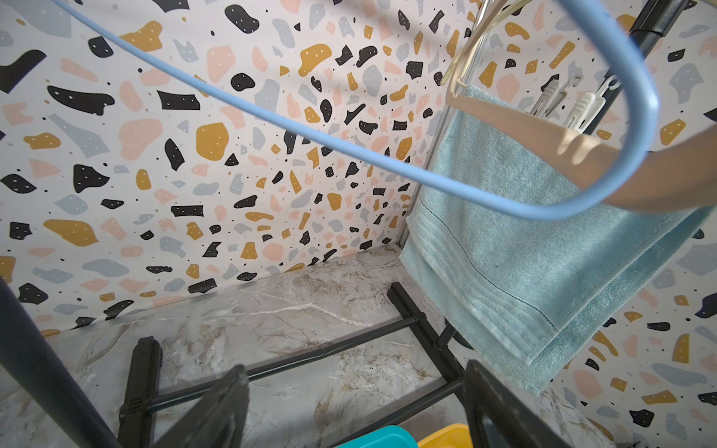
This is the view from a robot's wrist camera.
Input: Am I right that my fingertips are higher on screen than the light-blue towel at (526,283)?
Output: No
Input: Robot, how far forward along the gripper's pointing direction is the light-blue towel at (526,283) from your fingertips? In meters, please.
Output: Approx. 0.196m
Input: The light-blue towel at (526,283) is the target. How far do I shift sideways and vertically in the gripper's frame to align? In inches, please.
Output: 8.7in to the right, then 4.4in down
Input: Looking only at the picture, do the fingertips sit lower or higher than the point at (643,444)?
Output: Higher
